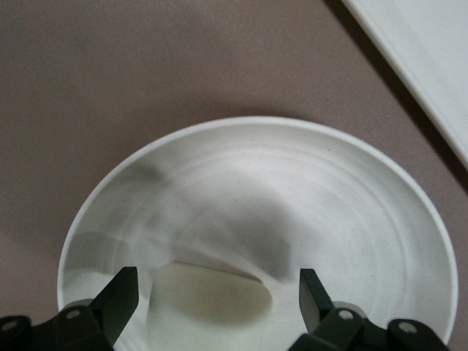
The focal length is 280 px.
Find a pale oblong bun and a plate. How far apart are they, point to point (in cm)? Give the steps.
Pale oblong bun: pixel (212, 295), depth: about 16.3 cm
Plate: pixel (293, 183), depth: about 14.4 cm
Gap across the image: about 7.7 cm
Depth gap = 16.3 - 14.4 = 1.9 cm
Straight-line distance = sqrt(gap across the image^2 + depth gap^2) = sqrt(7.7^2 + 1.9^2) = 7.9 cm
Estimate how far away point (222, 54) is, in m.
0.133
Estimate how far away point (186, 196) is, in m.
0.147
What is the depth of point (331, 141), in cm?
12.7
